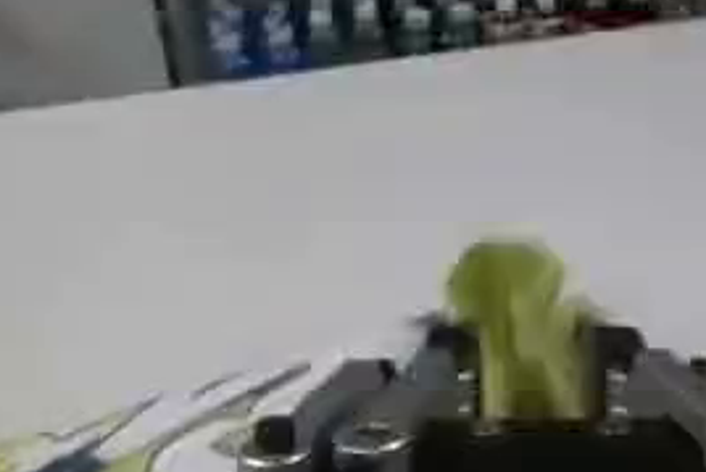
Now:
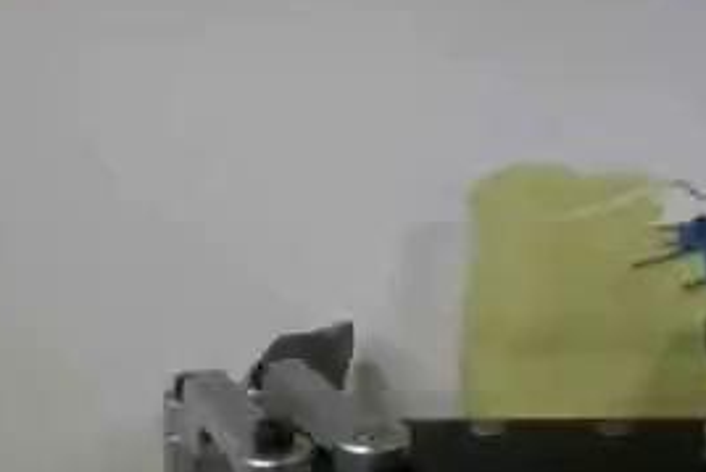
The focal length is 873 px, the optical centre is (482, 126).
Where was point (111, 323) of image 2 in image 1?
out of view
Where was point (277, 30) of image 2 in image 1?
out of view
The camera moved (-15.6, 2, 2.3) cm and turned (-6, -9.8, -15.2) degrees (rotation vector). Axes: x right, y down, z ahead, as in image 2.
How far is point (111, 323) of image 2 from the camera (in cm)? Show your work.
Match in image 1: out of view, so can't triangulate
Depth by eye: about 23.3 cm
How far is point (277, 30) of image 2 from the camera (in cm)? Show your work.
Match in image 1: out of view, so can't triangulate
Depth by eye: about 38.4 cm
